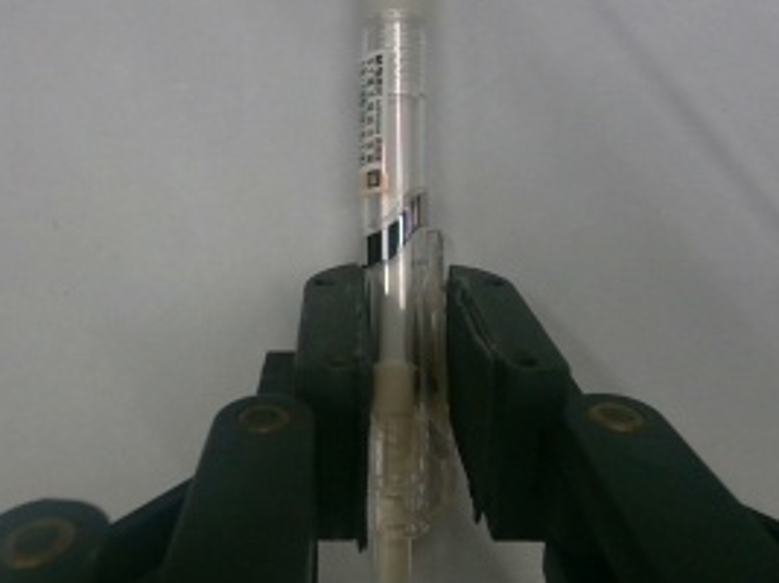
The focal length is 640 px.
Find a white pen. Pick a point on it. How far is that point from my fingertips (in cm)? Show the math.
Where the fingertips would meet: pixel (399, 318), depth ≈ 11.2 cm
White pen: pixel (407, 485), depth ≈ 8.6 cm
Ahead = object depth − fingertip depth = 8.6 − 11.2 = -2.6 cm
Right of the fingertips ≈ -0.1 cm
Down from the fingertips ≈ 2.1 cm
Distance = √(ahead² + right² + down²) = √((-2.6)² + (-0.1)² + 2.1²) = 3.3 cm
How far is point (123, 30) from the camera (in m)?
0.118
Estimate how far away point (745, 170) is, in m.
0.112
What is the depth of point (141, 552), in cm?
6.0
